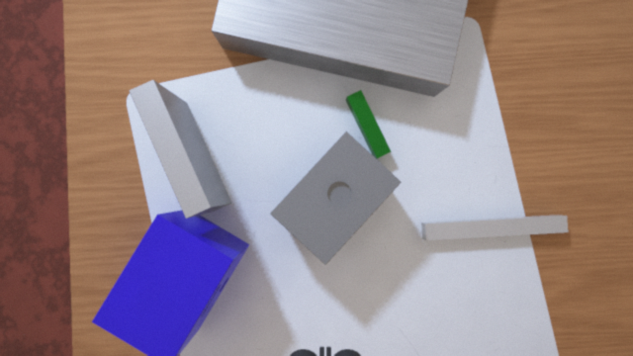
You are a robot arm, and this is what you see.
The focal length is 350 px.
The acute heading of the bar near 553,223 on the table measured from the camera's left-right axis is 3 deg.
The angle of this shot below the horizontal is 88 deg.
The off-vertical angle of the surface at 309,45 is 90 deg.
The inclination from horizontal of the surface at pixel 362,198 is 0 deg.
